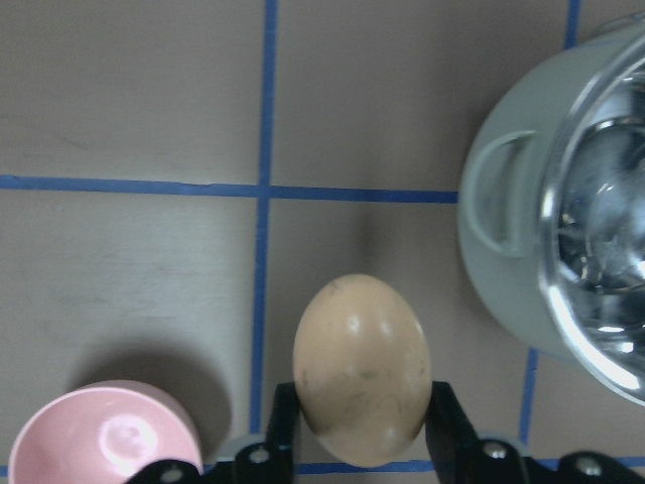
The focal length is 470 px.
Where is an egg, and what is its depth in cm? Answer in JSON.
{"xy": [361, 355], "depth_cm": 13.8}
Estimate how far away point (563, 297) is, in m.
0.261
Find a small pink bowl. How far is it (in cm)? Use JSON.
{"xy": [106, 429], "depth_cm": 37.7}
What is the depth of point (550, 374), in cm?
41.2
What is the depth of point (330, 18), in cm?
35.7
